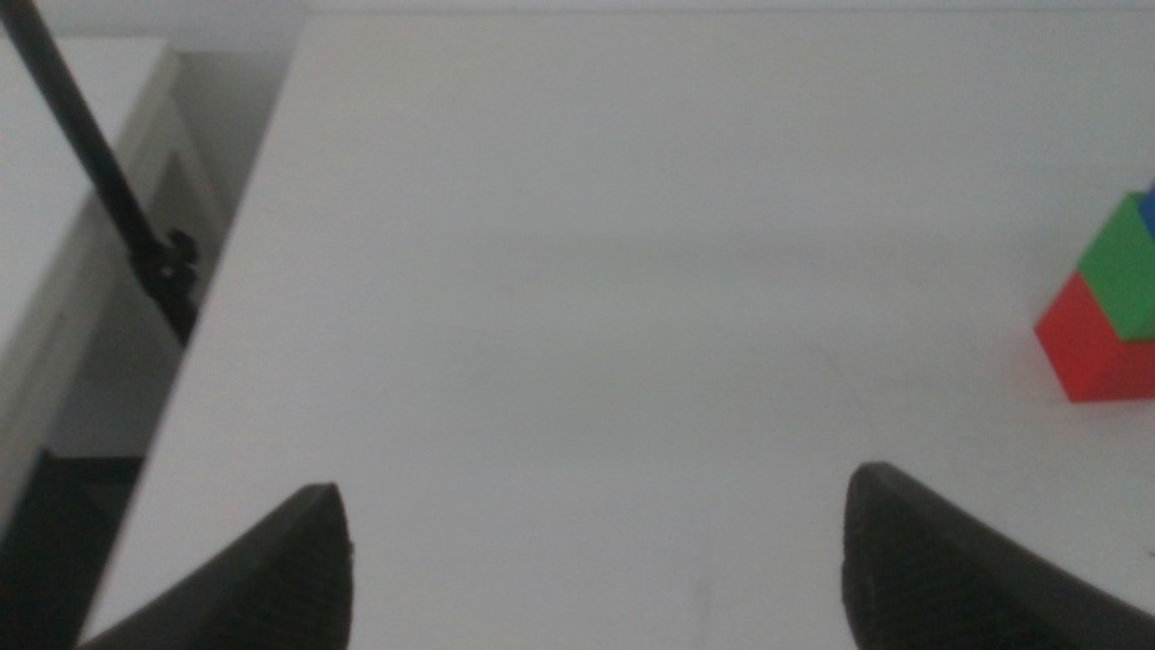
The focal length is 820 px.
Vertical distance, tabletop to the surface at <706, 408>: 0cm
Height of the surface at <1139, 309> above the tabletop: 7cm
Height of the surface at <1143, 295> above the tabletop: 7cm
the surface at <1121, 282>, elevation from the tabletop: 7cm
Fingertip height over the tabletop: 24cm
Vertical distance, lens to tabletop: 35cm
